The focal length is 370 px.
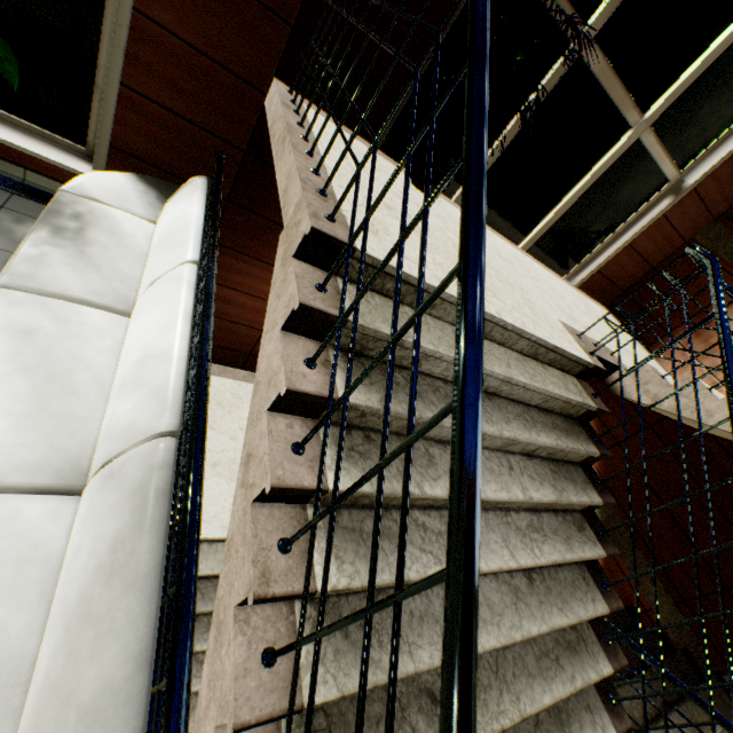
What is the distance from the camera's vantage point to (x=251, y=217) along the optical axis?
3.82 meters

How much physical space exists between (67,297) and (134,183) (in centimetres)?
144

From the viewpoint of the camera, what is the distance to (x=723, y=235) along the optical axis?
5.18 metres

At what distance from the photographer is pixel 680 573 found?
15.6ft

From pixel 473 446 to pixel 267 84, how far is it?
11.6ft

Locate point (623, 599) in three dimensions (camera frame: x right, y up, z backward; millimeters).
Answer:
(3639, -3299, -5188)

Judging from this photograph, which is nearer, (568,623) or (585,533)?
(568,623)

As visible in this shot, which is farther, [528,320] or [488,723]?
[528,320]

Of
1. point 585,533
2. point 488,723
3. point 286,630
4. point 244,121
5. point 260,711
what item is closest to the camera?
point 260,711

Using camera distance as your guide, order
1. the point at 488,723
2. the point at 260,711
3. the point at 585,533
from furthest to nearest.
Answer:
the point at 585,533
the point at 488,723
the point at 260,711

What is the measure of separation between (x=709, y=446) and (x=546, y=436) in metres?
4.22

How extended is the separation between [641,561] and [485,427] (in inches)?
199

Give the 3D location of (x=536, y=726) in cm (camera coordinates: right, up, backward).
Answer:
(92, -196, -199)

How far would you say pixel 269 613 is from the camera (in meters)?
1.31

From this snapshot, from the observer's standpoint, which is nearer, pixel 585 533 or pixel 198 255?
pixel 198 255

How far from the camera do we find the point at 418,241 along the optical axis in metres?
2.28

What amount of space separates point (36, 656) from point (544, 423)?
8.63 feet

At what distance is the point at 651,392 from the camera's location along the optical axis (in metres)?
3.21

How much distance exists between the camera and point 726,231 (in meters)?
5.16

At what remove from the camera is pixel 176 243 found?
2135mm

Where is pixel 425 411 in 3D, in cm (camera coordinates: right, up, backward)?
(28, -21, -174)

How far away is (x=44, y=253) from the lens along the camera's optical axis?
2.05 metres

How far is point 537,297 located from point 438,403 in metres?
2.08
